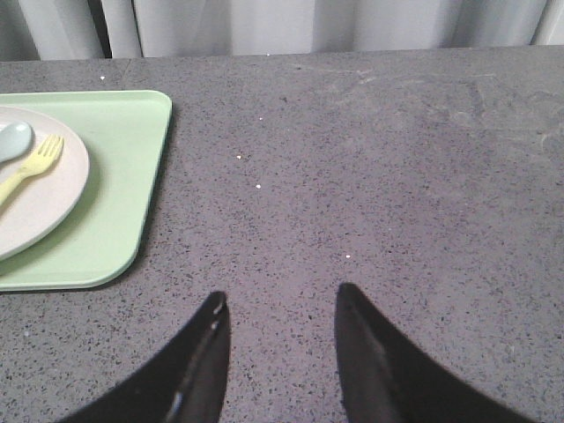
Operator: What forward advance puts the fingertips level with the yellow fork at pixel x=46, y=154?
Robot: 12.6 in
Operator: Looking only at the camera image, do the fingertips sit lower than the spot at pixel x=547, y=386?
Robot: nope
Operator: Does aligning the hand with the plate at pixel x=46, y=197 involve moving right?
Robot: nope
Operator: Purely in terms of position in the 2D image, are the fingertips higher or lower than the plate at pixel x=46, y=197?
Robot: lower
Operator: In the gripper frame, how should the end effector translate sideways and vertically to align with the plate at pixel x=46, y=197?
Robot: left: 8.5 in, down: 2.5 in
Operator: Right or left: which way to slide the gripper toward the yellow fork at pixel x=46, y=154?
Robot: left
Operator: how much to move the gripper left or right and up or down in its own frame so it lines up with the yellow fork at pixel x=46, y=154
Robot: left: 9.2 in, down: 1.5 in
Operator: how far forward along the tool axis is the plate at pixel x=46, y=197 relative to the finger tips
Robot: 10.7 in
